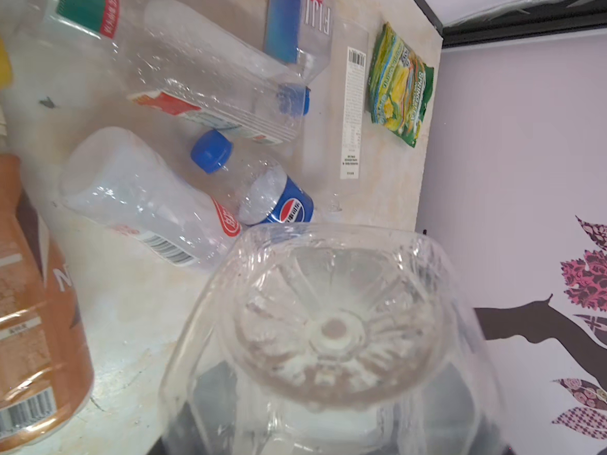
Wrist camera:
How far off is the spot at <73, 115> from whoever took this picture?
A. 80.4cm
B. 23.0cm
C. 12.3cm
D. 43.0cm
B

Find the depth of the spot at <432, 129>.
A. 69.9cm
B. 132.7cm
A

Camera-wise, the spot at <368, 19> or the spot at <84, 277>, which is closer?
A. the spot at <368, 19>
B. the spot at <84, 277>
B

